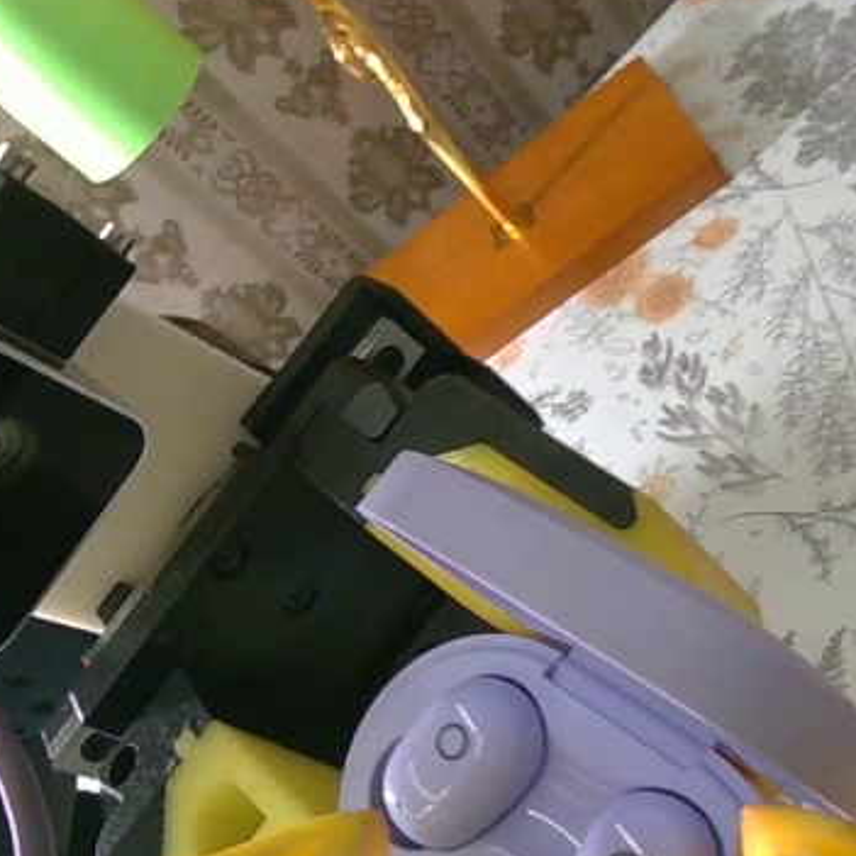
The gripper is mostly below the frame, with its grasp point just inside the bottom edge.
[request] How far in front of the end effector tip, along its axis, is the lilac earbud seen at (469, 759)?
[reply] 1.6 centimetres
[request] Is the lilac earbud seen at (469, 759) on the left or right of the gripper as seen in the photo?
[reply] Left
